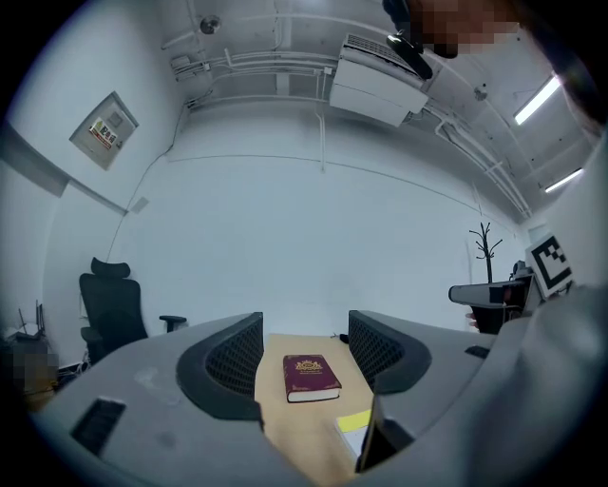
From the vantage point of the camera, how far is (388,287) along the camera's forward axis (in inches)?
37.53

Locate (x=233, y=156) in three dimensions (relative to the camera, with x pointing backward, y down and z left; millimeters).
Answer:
(-1093, -778, 664)

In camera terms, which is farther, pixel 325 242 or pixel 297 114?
pixel 297 114

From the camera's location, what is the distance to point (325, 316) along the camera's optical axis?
34.19 inches

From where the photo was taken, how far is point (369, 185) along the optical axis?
1152mm

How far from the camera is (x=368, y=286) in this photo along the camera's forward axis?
942 millimetres

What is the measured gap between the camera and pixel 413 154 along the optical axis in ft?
4.506

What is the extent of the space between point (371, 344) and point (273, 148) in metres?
1.453

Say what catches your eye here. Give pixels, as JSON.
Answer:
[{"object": "closed dark red book", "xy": [312, 377]}]

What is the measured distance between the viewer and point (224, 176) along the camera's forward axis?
1036 millimetres

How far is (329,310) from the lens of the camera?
880 millimetres

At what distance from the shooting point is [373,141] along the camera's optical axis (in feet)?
4.352

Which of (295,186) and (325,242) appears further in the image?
(295,186)

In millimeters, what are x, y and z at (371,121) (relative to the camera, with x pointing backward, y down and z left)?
(-1446, -1588, -844)

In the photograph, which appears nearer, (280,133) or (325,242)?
(325,242)

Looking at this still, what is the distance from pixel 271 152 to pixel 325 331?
147.5 cm

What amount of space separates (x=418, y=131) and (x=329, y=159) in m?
1.801

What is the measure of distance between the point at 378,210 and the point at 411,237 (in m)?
0.381
